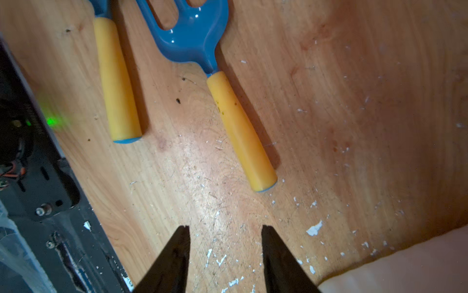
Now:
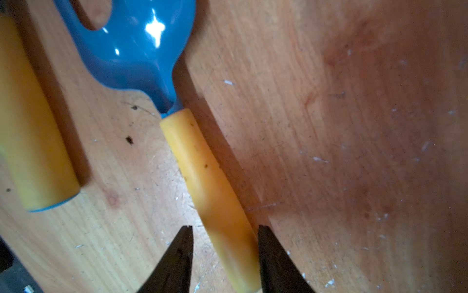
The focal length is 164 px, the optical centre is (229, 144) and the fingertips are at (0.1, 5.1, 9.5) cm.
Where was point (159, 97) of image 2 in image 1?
[205, 65]
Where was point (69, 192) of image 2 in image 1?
[137, 133]
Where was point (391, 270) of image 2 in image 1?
[354, 191]
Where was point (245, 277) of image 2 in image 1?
[260, 176]
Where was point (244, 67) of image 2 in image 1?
[253, 52]
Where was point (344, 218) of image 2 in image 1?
[320, 152]
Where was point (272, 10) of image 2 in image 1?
[269, 19]
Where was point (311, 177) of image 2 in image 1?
[297, 123]
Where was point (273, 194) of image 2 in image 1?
[272, 136]
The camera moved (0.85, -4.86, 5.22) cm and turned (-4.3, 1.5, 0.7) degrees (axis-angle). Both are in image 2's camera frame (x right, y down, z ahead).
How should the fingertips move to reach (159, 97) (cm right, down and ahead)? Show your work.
Match in image 1: (205, 65)
Lens distortion: small, but non-square pixels can throw off triangulation
Depth: about 8.8 cm
Right of the camera: about -3.8 cm
Down from the camera: about -2.3 cm
From the fingertips = (right, down, depth) - fingertips = (-3.8, -2.3, 8.8) - (0.1, 5.1, 9.5) = (-3.9, -7.4, -0.7) cm
Between the fingers? no
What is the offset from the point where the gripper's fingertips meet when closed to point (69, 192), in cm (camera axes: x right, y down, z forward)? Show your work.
Match in image 1: (137, 133)
Lens distortion: small
Corrected for the turn = (137, 133) rotated by (4.3, -1.5, -0.7) degrees = (130, 121)
Shift in y = 121 - 192 = -71 px
Pixels from centre = 121 - 144 = -23 px
Depth = (focal length * move down - pixels from centre * move ahead) / shift = (164 * (-4.86) - (-23) * 5.22) / (-71) = (-797.04 - (-120.06)) / (-71) = -676.98 / (-71) = 9.5 cm
Right of the camera: about -9.4 cm
Down from the camera: about 2.6 cm
From the fingertips = (right, down, depth) - fingertips = (-9.4, 2.6, 9.5) - (0.1, 5.1, 9.5) = (-9.5, -2.5, 0.0) cm
Between the fingers? no
